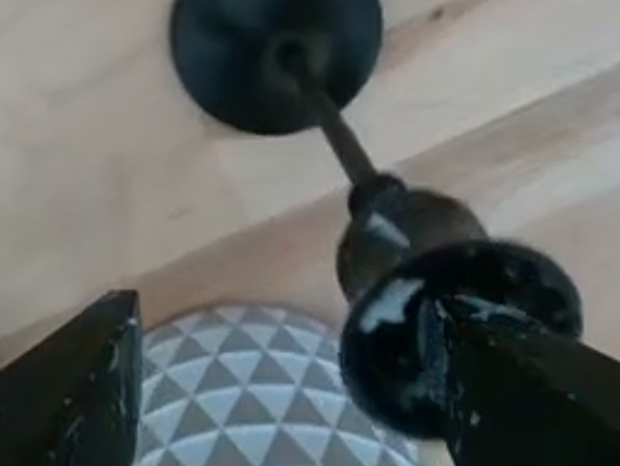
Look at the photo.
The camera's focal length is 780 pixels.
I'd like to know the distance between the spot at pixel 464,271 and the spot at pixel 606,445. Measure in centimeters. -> 4.2 centimeters
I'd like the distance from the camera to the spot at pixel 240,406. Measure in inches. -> 9.6 inches
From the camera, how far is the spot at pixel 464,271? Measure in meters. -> 0.110 meters
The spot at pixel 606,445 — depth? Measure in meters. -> 0.071 meters
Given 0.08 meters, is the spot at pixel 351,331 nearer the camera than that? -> no
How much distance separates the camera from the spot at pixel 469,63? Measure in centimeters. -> 27.2 centimeters
